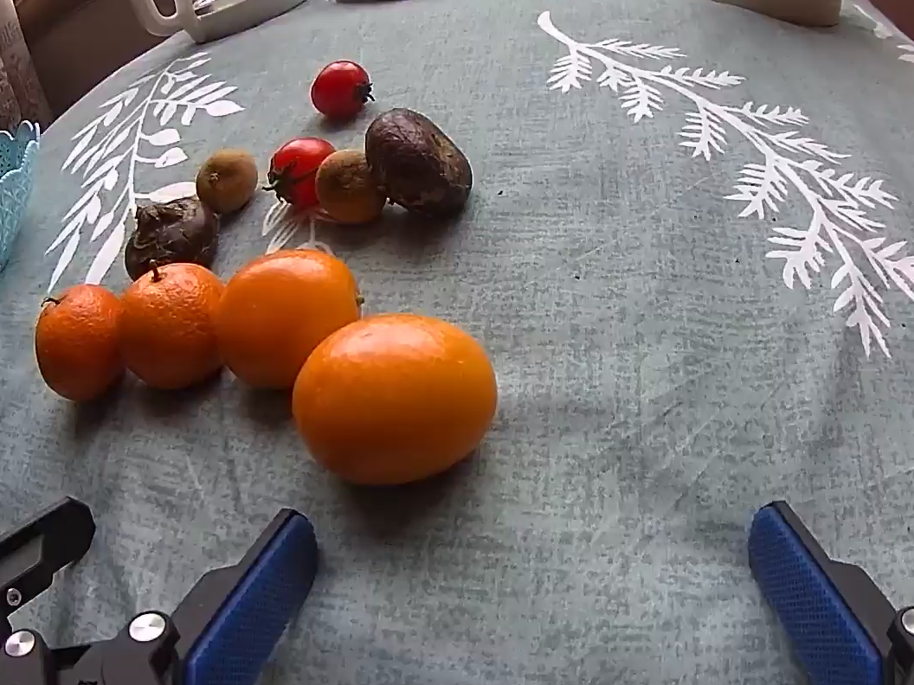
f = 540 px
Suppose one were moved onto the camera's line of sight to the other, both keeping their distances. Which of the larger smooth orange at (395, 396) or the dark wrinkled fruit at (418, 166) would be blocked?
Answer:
the dark wrinkled fruit
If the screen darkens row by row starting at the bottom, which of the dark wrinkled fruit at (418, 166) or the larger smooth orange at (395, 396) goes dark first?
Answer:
the larger smooth orange
